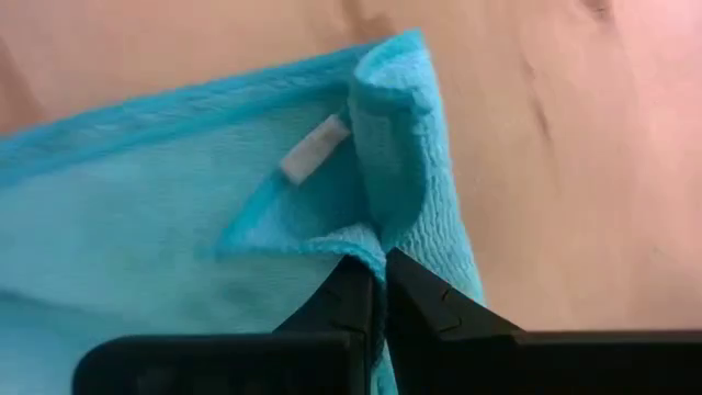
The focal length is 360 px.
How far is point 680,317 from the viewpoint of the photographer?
0.128 m

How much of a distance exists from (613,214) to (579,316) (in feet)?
0.127

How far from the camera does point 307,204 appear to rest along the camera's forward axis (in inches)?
4.87

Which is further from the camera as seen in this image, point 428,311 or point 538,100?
point 538,100

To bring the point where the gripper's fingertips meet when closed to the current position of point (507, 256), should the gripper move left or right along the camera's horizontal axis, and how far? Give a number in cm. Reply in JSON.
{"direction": "right", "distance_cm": 4.5}

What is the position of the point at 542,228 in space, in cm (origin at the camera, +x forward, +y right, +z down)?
(12.4, 6.7, 1.0)

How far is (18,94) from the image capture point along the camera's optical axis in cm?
11.8

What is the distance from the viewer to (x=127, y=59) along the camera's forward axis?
0.116 metres

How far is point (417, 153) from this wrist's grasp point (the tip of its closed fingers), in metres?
0.034

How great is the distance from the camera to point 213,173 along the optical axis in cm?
12.2

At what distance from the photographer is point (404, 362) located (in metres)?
0.079

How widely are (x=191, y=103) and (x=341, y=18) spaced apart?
57 mm

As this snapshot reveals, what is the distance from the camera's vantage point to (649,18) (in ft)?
0.376

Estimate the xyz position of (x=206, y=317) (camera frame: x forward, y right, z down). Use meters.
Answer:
(0.126, -0.051, 0.042)

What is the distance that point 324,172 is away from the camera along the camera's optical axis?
4.80 inches

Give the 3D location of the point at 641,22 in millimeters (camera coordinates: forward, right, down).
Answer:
(115, 95, -58)

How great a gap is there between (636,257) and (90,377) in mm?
157

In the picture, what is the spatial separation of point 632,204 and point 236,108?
141 millimetres

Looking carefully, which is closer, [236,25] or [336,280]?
[336,280]

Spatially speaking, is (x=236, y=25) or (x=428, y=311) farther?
(x=236, y=25)

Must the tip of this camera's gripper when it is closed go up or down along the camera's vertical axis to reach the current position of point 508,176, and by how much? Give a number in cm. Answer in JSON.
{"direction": "up", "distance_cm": 2.6}

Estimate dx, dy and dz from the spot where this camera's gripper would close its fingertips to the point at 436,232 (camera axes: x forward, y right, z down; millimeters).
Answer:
(2, 16, -8)

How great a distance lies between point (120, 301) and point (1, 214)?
0.157ft

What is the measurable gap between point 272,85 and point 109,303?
0.097 meters

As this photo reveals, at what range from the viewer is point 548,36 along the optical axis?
4.54 inches
